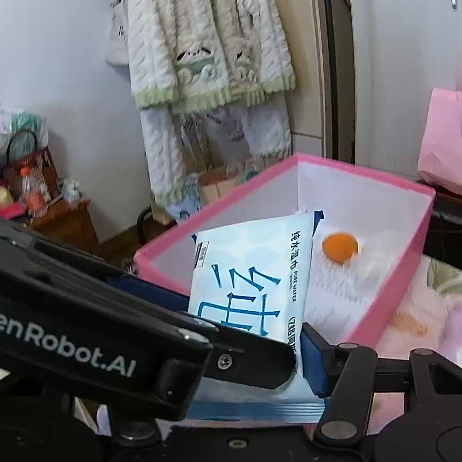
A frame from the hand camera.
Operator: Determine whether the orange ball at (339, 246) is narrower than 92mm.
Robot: yes
